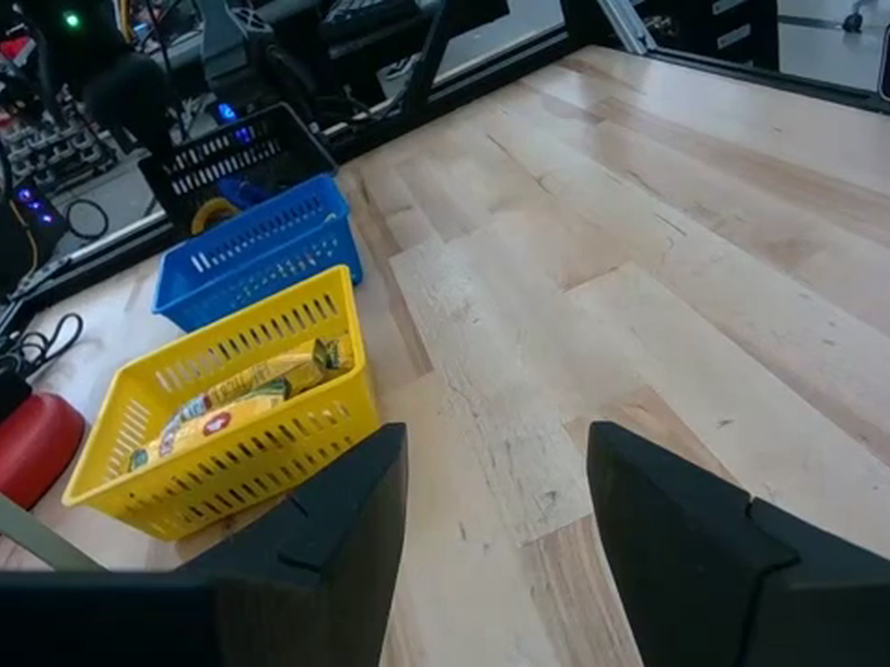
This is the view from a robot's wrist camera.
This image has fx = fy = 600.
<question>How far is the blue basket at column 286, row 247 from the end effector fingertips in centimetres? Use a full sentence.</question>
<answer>The distance from the fingertips to the blue basket at column 286, row 247 is 33.8 centimeters.</answer>
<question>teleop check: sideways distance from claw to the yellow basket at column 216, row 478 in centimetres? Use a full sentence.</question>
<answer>The side-to-side move that centers the gripper on the yellow basket at column 216, row 478 is 12.1 centimeters left.</answer>
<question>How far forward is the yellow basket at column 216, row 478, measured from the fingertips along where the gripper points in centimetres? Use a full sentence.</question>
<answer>To be level with the yellow basket at column 216, row 478, the gripper must still advance 15.0 centimeters.</answer>
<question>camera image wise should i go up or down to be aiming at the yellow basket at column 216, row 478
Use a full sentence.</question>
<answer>In the wrist camera image, pointing straight at the yellow basket at column 216, row 478 requires the gripper to move down.</answer>
